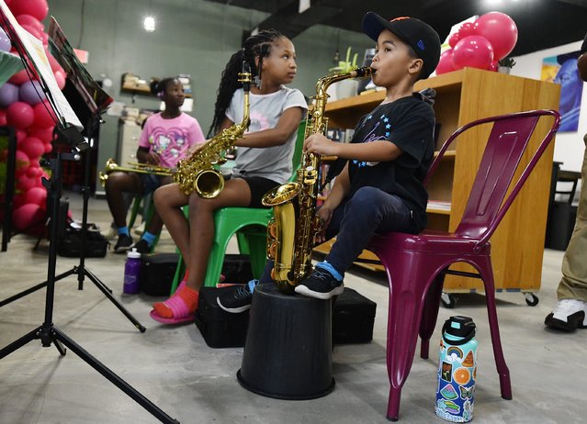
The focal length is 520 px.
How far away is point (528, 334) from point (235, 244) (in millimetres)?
2910

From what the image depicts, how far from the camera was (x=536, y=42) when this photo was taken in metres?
8.53

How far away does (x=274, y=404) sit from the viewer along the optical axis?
1445 millimetres

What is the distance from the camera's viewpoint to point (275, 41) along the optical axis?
239cm

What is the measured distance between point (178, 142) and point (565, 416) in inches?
126

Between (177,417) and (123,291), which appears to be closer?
(177,417)

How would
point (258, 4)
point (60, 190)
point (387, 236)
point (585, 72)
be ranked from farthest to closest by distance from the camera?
1. point (258, 4)
2. point (585, 72)
3. point (387, 236)
4. point (60, 190)

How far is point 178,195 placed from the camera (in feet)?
7.56

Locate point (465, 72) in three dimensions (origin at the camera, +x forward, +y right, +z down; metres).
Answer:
(2.82, 0.93, -0.75)

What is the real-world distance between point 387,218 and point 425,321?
22.2 inches

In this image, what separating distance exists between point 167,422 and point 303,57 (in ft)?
33.7

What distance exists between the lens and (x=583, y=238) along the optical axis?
2.55 metres

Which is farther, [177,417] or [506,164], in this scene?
[506,164]

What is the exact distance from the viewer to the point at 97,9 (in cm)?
925

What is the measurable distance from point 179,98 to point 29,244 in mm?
1564

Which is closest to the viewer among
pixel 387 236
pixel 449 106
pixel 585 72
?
pixel 387 236

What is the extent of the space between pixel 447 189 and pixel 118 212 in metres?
2.38

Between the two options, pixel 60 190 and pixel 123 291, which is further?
pixel 123 291

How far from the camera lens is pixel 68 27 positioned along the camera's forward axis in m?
9.02

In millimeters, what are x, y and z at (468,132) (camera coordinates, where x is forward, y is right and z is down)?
(2863, 964, -437)

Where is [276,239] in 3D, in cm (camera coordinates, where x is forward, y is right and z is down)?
(165, -5, 9)

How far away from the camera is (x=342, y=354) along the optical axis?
6.39 feet

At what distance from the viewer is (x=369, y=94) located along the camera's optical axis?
376cm
